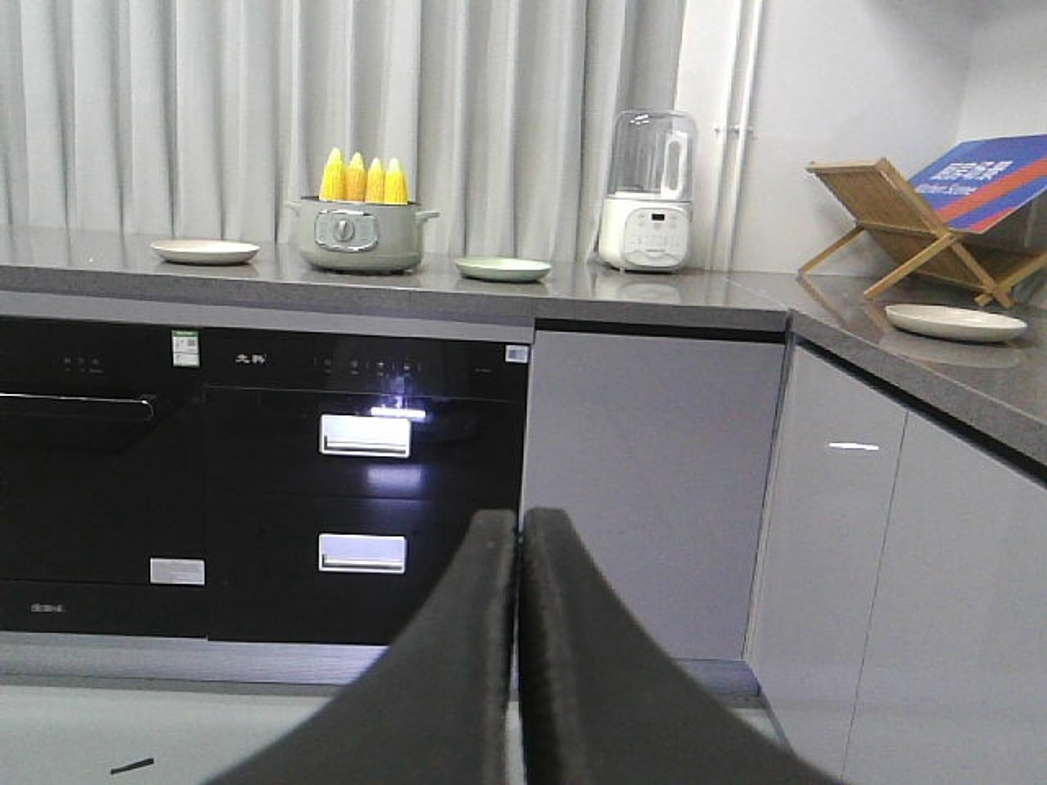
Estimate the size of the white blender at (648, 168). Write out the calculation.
True size: about 35.2 cm
Edge pixels: (641, 269), (653, 112)
Size in pixels = sqrt((653 - 641)^2 + (269 - 112)^2) = 157 px
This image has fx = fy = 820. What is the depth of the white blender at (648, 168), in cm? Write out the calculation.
Distance from the camera = focal length * true size / size in pixels = 820 * 35.2 / 157 = 183.8 cm
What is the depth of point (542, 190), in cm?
204.4
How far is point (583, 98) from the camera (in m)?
1.990
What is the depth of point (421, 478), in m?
1.540
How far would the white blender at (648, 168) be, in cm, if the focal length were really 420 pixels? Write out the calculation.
Distance from the camera = focal length * true size / size in pixels = 420 * 35.2 / 157 = 94.2 cm
